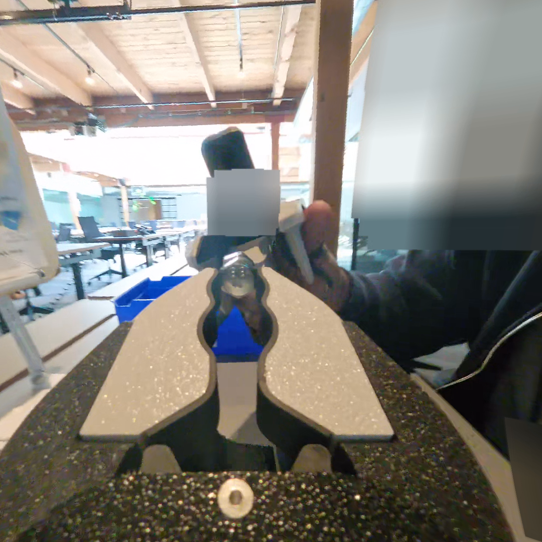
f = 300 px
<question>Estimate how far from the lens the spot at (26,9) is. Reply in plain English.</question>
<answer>In camera coordinates, the spot at (26,9) has a depth of 3.34 m.</answer>
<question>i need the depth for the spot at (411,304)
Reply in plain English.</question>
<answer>Measured from the camera, the spot at (411,304) is 0.40 m away.</answer>
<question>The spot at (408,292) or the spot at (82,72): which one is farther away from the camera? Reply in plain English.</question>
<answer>Of the spot at (408,292) and the spot at (82,72), the one sitting further away is the spot at (82,72).</answer>
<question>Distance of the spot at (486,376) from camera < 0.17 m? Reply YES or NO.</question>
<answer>NO</answer>
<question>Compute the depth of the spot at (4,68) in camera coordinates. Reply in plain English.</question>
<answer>The distance from the camera to the spot at (4,68) is 4.54 m.</answer>
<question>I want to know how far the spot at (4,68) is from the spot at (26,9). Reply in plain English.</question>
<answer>distance from the spot at (4,68) to the spot at (26,9) is roughly 1.90 m</answer>
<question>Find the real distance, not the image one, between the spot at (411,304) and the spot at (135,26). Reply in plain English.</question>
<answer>The straight-line distance between the spot at (411,304) and the spot at (135,26) is 5.14 m.</answer>
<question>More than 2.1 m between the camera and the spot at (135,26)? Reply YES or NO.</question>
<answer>YES</answer>
